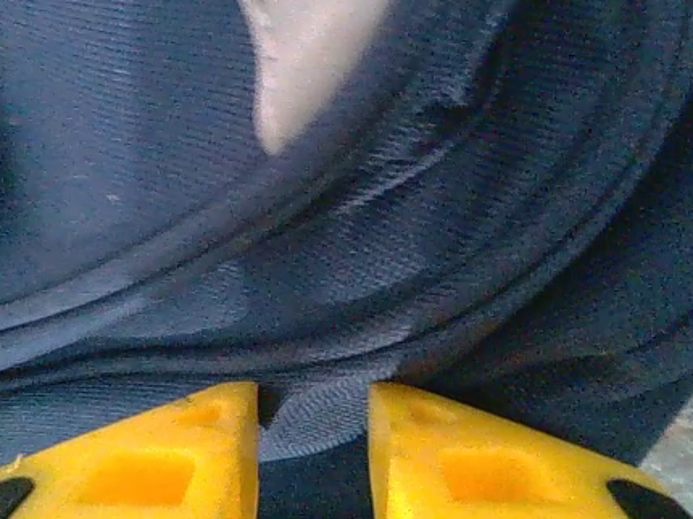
* **tool-frame planar TCP move to the backpack @ column 323, row 95:** 0.0cm to the right / 4.8cm up.
